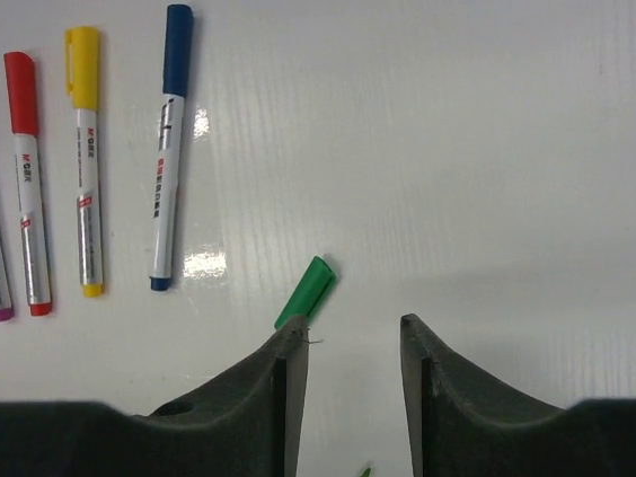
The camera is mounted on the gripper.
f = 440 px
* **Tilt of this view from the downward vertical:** 17 deg
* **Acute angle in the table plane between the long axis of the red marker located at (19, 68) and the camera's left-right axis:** 90 deg
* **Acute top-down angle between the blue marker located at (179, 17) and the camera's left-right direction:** 82 deg
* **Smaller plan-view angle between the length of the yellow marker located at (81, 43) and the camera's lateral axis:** 88 deg
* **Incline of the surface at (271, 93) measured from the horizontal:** 0 deg
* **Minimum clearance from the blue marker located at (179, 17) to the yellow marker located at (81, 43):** 3.3 centimetres
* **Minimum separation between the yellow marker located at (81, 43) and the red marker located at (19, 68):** 2.7 centimetres
